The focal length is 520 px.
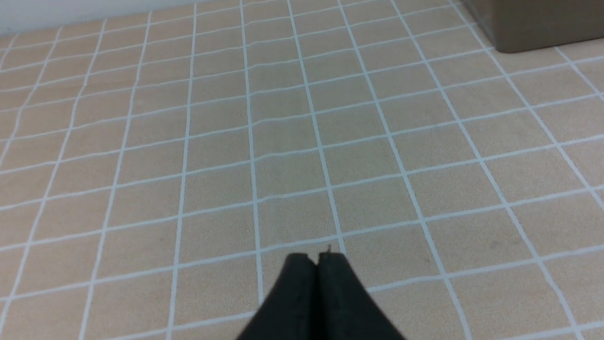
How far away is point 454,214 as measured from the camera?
0.298m

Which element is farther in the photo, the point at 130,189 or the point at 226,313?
the point at 130,189

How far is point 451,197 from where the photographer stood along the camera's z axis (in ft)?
1.008

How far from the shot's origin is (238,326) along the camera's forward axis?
266 mm

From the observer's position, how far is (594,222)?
28.1 cm

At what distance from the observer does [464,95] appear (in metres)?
0.374

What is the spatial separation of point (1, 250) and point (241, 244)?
153 millimetres

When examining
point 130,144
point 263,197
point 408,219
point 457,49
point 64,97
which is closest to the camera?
point 408,219

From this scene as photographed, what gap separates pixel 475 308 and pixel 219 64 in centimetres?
29.7

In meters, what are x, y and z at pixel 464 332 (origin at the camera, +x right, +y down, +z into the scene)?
(0.076, 0.076, 0.247)

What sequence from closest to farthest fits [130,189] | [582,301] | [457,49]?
[582,301]
[130,189]
[457,49]

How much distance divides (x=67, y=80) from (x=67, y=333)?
267 millimetres

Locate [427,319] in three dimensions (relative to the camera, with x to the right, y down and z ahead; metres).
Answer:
(0.061, 0.072, 0.254)

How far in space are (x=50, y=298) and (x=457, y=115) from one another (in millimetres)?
278

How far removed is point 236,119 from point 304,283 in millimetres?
304

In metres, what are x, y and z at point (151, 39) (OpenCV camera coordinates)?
(-0.143, -0.124, 0.501)

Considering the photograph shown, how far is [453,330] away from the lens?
0.816 feet

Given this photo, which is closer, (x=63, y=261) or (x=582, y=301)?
(x=582, y=301)

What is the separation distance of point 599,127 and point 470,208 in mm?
109

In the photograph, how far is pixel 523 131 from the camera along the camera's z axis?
0.339 metres

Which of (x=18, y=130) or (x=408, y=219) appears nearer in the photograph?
(x=408, y=219)

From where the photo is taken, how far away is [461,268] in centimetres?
27.2

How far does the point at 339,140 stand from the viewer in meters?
0.358
